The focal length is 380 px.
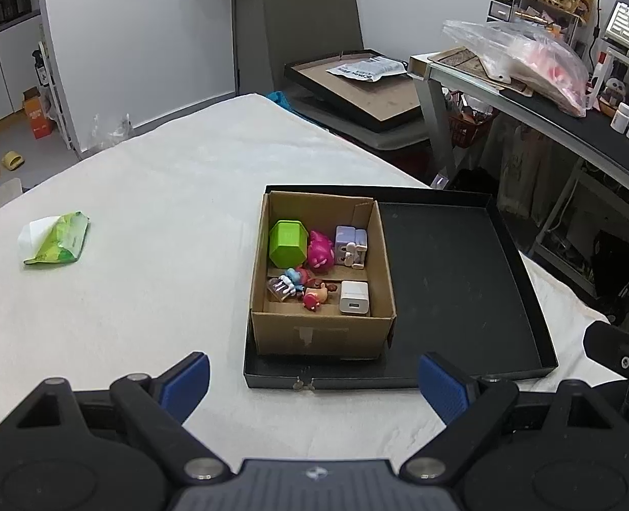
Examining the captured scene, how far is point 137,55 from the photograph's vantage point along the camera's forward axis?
1406mm

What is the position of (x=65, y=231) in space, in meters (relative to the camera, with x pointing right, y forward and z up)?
(-0.408, 0.524, 0.042)

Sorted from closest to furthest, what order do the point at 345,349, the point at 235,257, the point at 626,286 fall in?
the point at 345,349 → the point at 235,257 → the point at 626,286

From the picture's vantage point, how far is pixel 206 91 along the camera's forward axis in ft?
5.812

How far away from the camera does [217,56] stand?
169.7 centimetres

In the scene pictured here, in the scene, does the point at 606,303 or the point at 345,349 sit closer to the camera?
the point at 345,349

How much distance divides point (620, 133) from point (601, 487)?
0.752m

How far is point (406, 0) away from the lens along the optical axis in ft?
3.169

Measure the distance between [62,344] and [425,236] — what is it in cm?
57.3

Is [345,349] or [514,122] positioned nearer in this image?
[345,349]

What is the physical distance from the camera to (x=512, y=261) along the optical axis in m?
0.552

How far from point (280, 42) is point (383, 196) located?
2.146 feet

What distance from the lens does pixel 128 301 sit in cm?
48.2

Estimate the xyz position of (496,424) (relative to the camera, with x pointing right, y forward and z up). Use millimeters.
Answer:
(41, 71, -37)

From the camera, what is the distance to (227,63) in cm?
175.7

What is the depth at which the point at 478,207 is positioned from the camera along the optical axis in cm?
64.5

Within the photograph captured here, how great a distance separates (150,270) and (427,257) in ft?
1.375

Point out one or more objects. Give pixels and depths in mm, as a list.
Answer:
- white-covered tabletop [156,212]: 618 mm
- green wipes packet [57,244]: 512 mm
- grey chair [312,25]: 1016 mm
- framed board [360,91]: 981 mm
